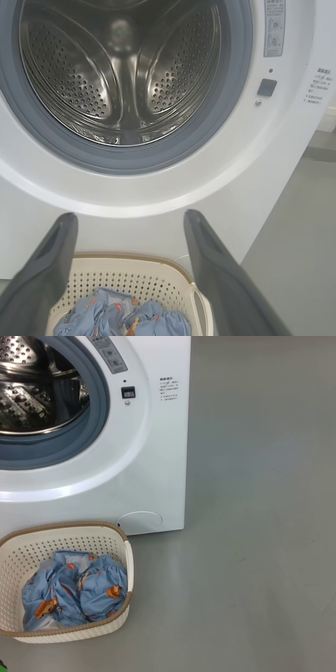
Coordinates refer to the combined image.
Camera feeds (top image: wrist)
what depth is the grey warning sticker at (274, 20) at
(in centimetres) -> The grey warning sticker at (274, 20) sits about 33.9 cm away.
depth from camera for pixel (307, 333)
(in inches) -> It's roughly 23.4 in from the lens.
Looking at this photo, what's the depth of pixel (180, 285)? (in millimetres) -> The depth is 496 mm.
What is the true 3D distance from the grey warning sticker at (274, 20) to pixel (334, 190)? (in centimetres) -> About 99.0 cm, straight-line.
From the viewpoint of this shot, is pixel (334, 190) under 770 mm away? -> no
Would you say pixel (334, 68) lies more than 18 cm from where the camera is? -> yes
